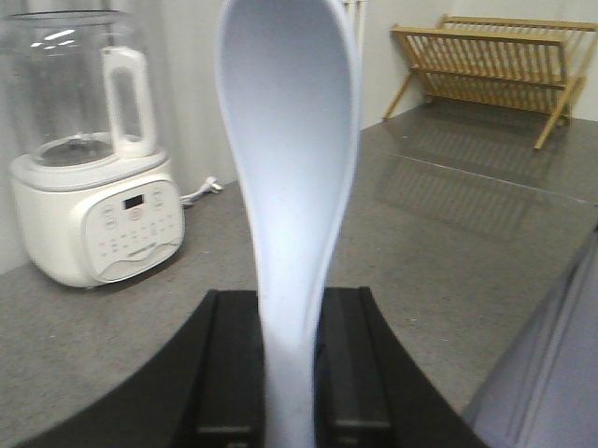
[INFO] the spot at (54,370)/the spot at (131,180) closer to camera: The spot at (54,370)
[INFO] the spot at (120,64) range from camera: 61.5 cm
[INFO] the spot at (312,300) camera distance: 11.2 cm
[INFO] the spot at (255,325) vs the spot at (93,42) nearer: The spot at (255,325)
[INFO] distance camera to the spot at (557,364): 89.8 cm
